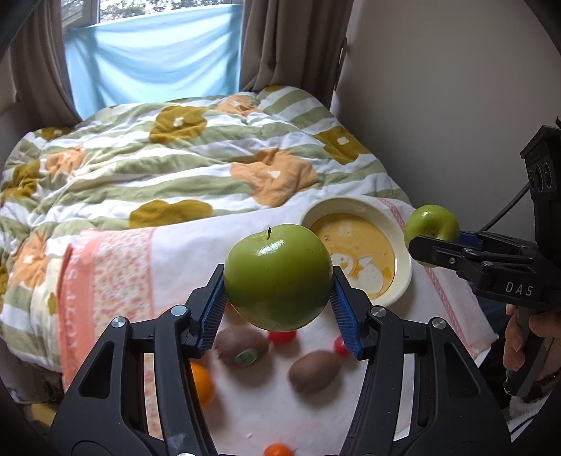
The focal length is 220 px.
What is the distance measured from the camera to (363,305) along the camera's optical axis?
0.258 ft

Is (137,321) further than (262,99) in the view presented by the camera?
No

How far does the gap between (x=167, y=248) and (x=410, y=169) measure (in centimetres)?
99.2

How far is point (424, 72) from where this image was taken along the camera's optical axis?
2.019 feet

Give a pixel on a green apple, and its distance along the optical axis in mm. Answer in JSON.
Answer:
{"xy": [278, 277], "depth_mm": 80}

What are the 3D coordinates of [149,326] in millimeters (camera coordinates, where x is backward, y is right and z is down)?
(-66, -52, 44)

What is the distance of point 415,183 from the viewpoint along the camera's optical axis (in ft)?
2.76

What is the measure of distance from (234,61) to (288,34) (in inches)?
16.38

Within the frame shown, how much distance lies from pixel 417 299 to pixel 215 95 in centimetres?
126.5

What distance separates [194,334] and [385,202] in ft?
1.46

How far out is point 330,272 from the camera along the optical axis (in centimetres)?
9.8

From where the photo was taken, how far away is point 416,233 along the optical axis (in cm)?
14.1

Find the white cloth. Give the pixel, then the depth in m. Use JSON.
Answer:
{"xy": [182, 259], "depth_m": 0.283}

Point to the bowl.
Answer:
(403, 252)

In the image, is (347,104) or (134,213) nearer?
(134,213)

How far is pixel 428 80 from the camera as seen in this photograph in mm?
613

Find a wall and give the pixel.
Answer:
(456, 105)

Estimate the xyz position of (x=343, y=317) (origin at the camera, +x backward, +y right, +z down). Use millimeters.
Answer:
(-83, 28, 45)

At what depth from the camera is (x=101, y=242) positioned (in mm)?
272

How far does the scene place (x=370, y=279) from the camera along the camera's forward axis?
11.77 inches

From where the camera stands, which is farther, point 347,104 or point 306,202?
point 347,104
